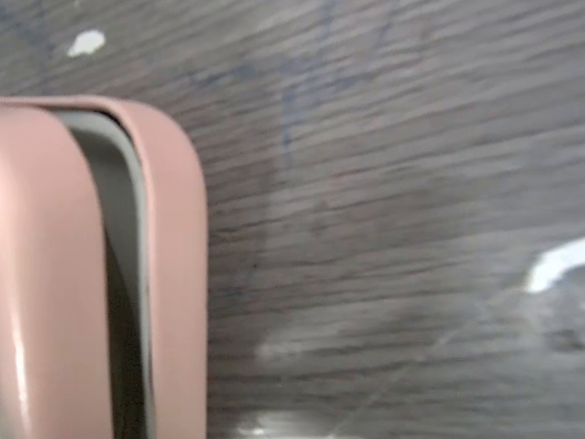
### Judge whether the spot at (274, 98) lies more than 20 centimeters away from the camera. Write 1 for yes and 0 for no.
0

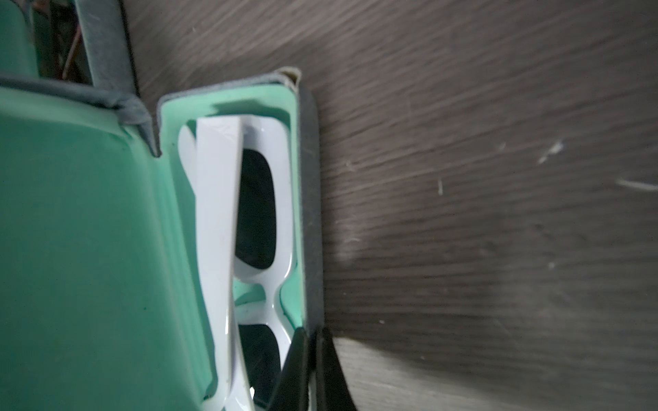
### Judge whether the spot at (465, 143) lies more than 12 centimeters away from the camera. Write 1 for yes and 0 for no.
0

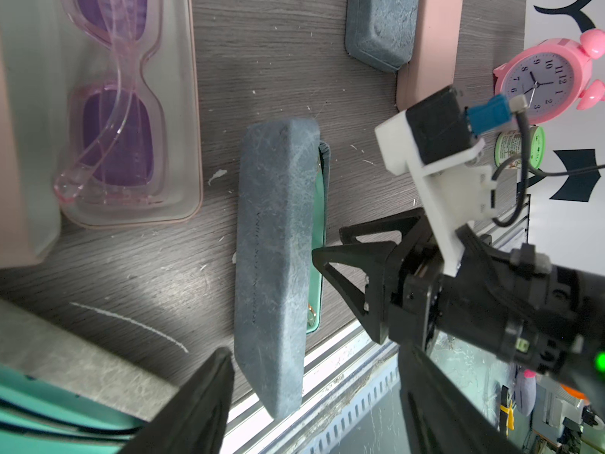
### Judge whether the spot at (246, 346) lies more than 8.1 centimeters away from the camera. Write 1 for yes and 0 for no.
1

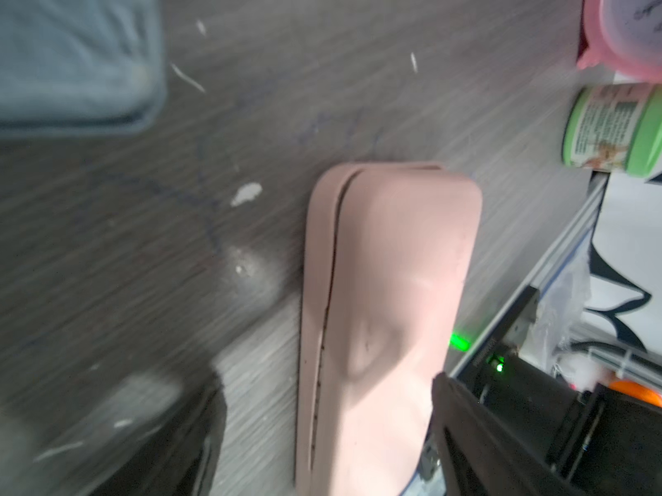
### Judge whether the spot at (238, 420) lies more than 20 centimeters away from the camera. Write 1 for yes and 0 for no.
0

